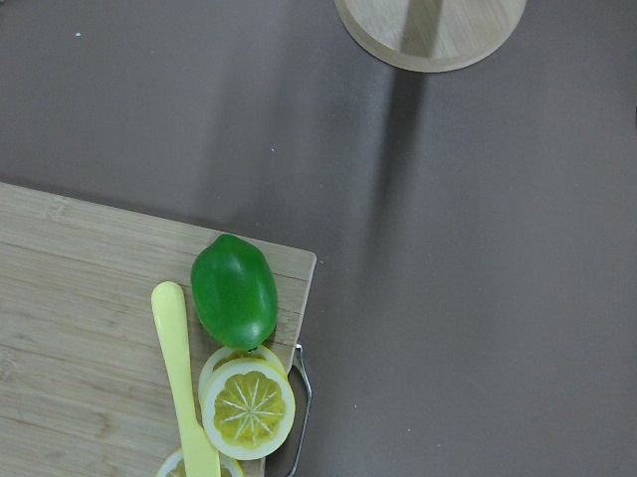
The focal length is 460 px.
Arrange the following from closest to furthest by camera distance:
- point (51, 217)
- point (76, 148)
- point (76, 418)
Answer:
point (76, 418), point (51, 217), point (76, 148)

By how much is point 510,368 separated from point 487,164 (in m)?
0.146

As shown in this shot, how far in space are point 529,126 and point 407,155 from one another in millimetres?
93

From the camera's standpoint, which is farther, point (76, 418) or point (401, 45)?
point (401, 45)

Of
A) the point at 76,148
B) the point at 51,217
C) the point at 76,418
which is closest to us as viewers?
the point at 76,418

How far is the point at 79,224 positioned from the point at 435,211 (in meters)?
0.254

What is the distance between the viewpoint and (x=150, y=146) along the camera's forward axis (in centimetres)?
34.7

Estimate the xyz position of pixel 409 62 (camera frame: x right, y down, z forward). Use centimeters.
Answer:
(6.8, -13.3, 34.8)

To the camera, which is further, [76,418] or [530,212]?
[530,212]

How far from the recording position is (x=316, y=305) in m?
0.325

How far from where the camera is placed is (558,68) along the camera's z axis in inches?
13.76

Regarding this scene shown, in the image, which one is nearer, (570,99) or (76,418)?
(76,418)

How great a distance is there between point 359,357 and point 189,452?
0.125 m

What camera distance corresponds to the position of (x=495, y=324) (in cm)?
32.0

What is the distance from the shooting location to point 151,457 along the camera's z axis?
299 mm

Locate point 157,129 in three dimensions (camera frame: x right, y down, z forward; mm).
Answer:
(-123, -82, 349)

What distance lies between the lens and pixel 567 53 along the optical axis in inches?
13.83

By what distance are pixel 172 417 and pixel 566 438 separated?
10.34 inches

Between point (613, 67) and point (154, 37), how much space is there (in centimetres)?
35.4

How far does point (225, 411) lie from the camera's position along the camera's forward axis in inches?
11.29

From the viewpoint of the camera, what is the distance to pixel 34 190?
344 millimetres

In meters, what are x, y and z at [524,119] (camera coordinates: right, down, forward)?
(0.153, -0.088, 0.344)

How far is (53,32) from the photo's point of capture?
1.193 ft
